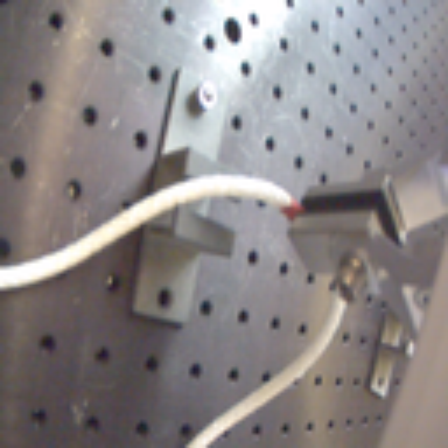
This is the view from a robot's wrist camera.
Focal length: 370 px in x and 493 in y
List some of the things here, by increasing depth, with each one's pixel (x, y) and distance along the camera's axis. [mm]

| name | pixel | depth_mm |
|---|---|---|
| white cable | [190, 190] | 134 |
| gray metal bracket | [194, 124] | 172 |
| gray metal bracket | [393, 344] | 273 |

